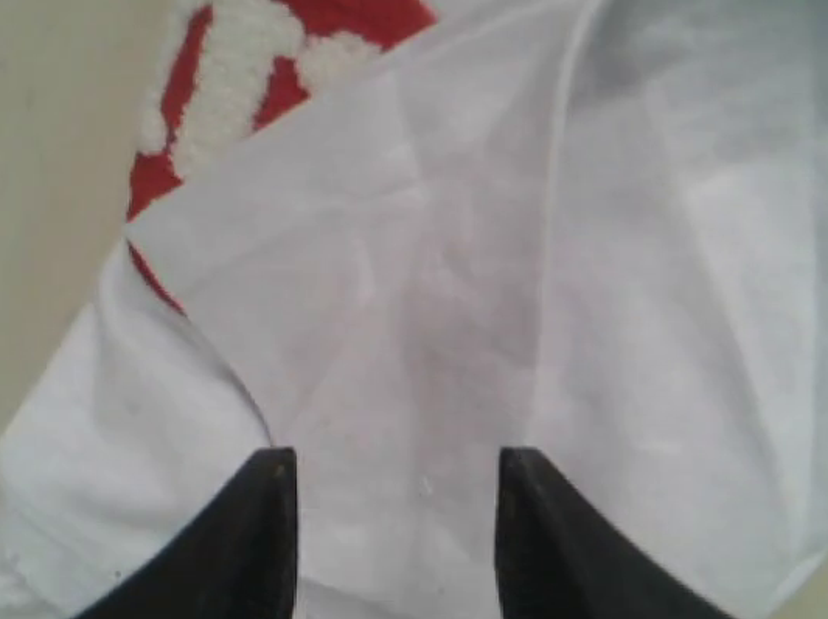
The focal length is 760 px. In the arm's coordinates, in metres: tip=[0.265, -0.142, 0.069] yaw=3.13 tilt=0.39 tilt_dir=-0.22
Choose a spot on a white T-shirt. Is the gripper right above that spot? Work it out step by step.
White T-shirt: pixel (409, 304)
Where the gripper would land: (477, 402)
Error right in the image ≈ -0.016 m
Error up in the image ≈ 0.019 m
Image right, in the arm's axes = (cos(yaw), sin(yaw)) = (cos(3.13), sin(3.13)) = (-1.000, 0.012)
Image up, in the arm's axes = (-sin(yaw), cos(yaw)) = (-0.012, -1.000)
Move = error right * image right + error up * image up = -0.016 * (-1.000, 0.012) + 0.019 * (-0.012, -1.000) = (0.016, -0.019) m
Goal = tip + move = (0.265, -0.142) + (0.016, -0.019) = (0.281, -0.161) m
Distance to move = sqrt(0.016^2 + (-0.019)^2) = 0.025 m
Lined up (within 0.02 m)? 0.025 >= 0.02, so no
